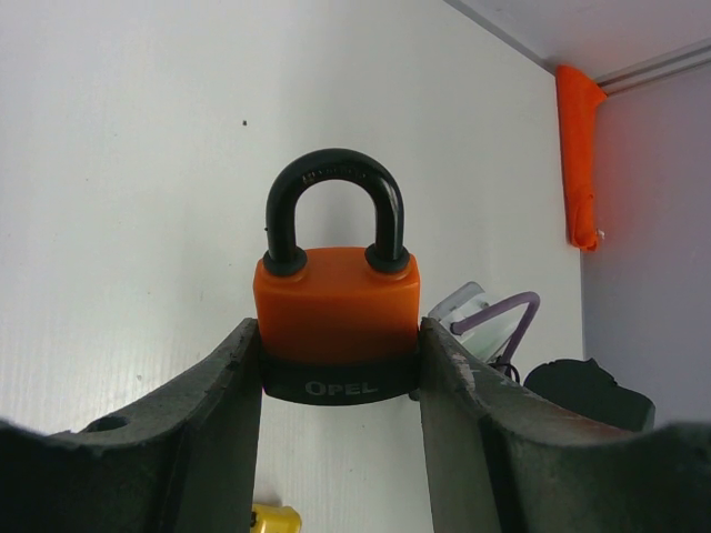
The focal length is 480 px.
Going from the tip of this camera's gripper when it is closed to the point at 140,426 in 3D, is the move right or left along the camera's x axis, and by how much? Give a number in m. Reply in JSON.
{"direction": "left", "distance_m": 0.029}

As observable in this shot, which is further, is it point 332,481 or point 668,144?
point 668,144

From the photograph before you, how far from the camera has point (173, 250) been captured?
348 millimetres

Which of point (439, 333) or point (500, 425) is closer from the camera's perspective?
point (500, 425)

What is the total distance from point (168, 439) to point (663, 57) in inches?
36.55

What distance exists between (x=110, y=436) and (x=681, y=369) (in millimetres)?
865

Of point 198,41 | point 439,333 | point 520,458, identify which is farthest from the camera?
point 198,41

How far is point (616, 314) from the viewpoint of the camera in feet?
2.65

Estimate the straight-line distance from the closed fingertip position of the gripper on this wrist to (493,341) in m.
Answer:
0.23

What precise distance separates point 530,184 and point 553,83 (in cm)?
19.9

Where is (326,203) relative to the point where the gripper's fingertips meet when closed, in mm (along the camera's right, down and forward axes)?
(-24, -77, 295)

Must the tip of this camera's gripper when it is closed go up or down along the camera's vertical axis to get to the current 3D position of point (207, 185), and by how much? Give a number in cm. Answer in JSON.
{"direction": "up", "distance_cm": 8.1}

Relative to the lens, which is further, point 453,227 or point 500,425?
point 453,227

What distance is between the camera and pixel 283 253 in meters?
0.11

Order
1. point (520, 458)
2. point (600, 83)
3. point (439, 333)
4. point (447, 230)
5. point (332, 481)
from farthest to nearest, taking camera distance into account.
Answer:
point (600, 83), point (447, 230), point (332, 481), point (439, 333), point (520, 458)

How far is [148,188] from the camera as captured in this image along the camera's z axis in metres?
0.34

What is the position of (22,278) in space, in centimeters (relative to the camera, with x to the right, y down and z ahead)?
(-20.2, 0.7, 28.7)

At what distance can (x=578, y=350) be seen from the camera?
74.6 centimetres

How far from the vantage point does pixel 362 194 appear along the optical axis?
47.4cm

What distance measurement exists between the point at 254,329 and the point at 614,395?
234mm

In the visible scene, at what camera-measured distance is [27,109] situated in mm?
295

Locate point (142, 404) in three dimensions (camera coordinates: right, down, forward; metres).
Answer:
(-0.038, 0.025, 0.085)

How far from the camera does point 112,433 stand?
0.07m

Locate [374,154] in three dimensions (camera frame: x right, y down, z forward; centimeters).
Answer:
(2.0, -11.4, 48.9)

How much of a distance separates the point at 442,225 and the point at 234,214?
0.26 m

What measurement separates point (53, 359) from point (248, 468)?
0.806 ft

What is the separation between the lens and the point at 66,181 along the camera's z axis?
306 mm
